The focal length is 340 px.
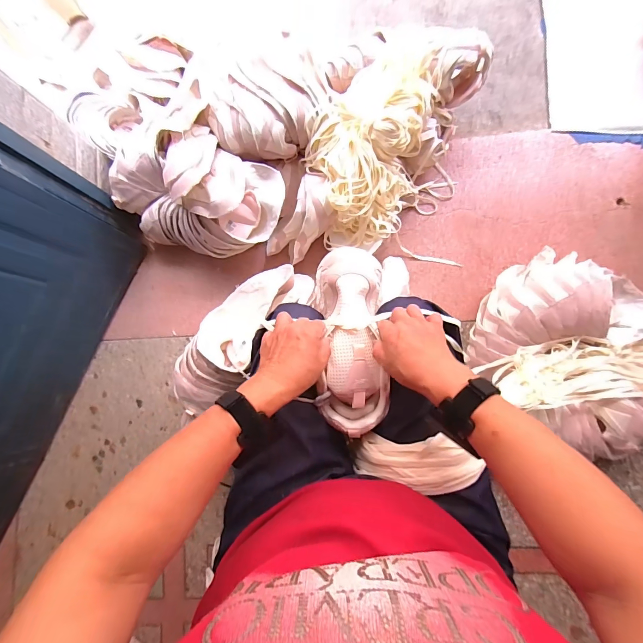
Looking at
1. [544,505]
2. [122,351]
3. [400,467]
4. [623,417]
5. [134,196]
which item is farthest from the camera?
[122,351]

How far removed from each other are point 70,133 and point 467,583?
3.572ft

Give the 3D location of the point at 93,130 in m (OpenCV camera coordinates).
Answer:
(-0.621, -0.520, 0.923)

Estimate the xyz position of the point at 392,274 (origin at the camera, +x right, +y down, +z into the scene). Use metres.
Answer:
(0.138, -0.091, 0.661)

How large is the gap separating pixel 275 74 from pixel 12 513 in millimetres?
1256

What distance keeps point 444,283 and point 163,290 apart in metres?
0.77

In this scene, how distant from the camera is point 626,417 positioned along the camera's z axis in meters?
0.66

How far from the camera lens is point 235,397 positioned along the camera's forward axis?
32.7 cm

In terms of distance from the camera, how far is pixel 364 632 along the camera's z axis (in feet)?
0.53

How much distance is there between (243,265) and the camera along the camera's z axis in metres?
0.95

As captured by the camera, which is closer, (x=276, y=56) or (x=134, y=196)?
(x=276, y=56)

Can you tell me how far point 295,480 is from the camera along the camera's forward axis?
1.410 feet

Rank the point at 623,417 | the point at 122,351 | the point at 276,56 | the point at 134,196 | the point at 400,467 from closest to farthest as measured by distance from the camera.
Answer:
the point at 400,467, the point at 623,417, the point at 276,56, the point at 134,196, the point at 122,351

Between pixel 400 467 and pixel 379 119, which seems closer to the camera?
pixel 400 467

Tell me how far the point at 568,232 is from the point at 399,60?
0.59 meters

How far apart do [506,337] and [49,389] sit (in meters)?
1.10

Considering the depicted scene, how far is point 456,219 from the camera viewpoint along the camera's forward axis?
0.90 m

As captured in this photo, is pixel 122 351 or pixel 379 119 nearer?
pixel 379 119

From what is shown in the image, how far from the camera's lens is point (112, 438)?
921mm

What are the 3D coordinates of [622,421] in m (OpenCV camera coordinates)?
(0.585, 0.195, 0.659)

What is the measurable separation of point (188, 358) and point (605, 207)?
1.07m

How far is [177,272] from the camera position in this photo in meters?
0.96

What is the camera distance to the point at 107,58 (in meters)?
1.13
